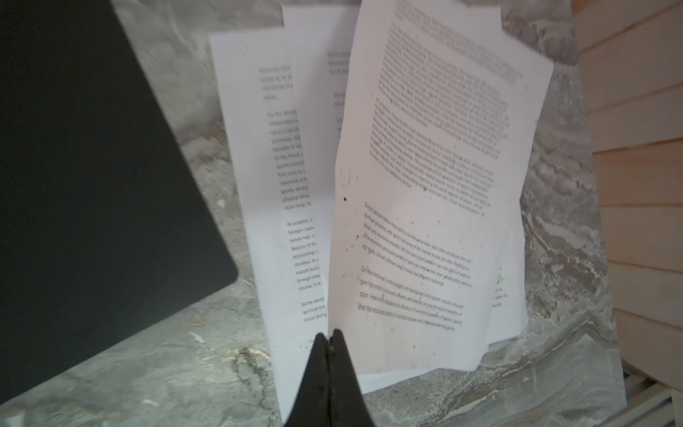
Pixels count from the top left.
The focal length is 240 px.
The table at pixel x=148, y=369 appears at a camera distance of 180 mm.
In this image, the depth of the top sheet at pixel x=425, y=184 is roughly 219 mm.
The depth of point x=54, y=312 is 166 mm.
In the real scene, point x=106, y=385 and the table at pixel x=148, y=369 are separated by 29 mm, point to point.
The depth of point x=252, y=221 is 191 mm.
